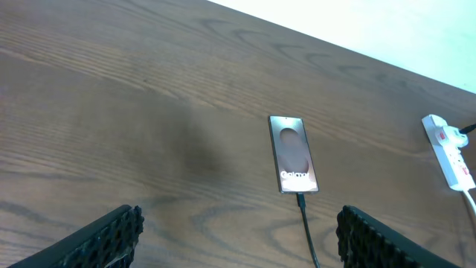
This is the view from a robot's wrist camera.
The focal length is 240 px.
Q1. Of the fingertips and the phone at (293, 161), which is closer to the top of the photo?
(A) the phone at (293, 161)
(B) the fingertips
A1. A

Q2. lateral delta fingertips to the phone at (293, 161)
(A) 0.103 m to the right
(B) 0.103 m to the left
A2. A

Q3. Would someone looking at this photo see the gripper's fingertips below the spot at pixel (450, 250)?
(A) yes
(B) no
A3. B

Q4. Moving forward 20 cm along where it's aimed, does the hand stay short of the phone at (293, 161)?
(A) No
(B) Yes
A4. B

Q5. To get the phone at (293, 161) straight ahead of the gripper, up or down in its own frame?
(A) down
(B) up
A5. A

